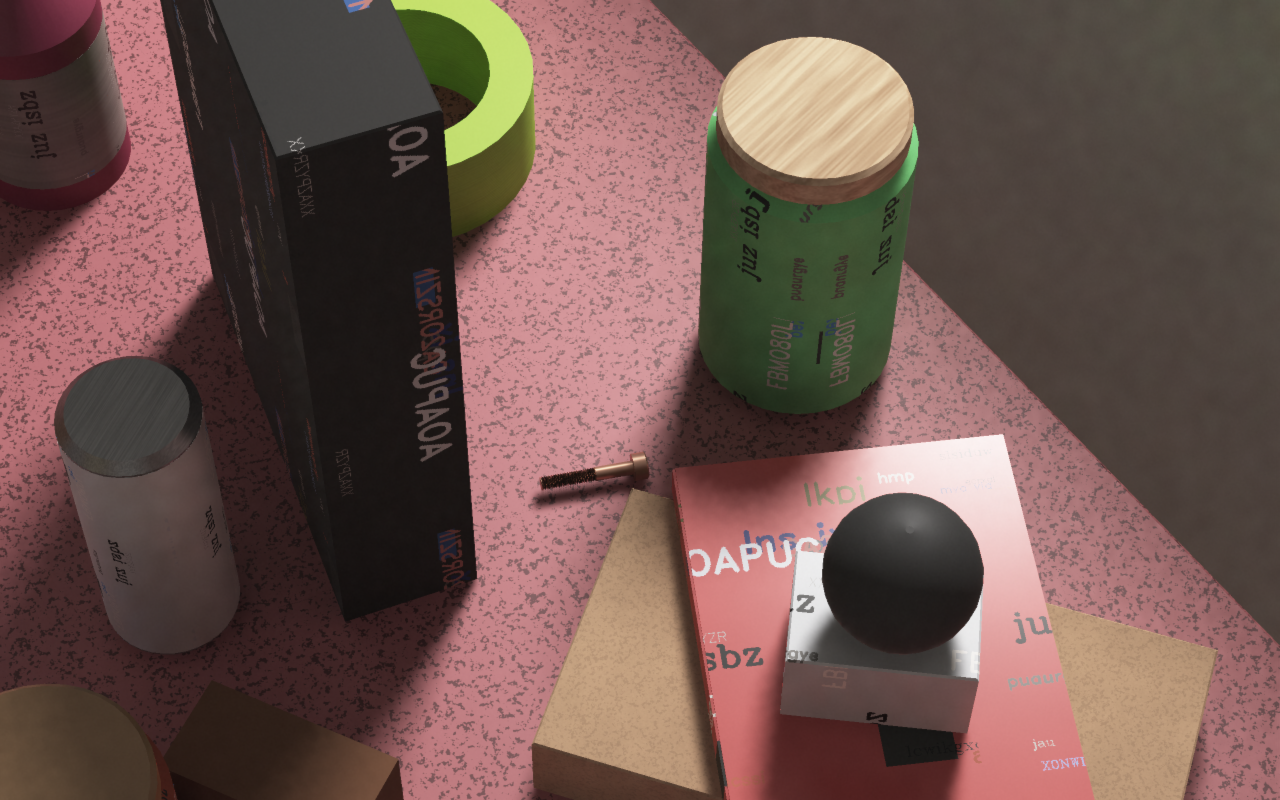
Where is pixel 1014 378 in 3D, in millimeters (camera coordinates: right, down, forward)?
(158, -9, 1164)

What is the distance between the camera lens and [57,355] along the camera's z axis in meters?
1.166

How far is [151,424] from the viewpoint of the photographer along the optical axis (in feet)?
3.226

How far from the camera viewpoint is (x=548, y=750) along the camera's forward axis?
102.1 centimetres

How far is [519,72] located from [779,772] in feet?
1.170

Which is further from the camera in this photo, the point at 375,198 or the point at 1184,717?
the point at 1184,717

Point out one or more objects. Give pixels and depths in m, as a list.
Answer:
- bolt (600,473): 1.124 m
- box (337,274): 0.917 m

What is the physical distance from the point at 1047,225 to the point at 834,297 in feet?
1.538

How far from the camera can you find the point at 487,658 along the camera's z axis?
1.083m

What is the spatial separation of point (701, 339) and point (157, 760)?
1.046 ft

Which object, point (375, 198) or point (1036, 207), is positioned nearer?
point (375, 198)

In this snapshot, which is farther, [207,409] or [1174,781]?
[207,409]

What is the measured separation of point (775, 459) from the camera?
3.535ft

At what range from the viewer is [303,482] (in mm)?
1083

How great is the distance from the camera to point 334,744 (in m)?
1.001

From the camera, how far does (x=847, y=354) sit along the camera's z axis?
1118 mm

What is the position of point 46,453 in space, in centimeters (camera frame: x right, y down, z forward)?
(-24.5, 2.2, 113.7)

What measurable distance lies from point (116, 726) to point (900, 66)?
2.547ft
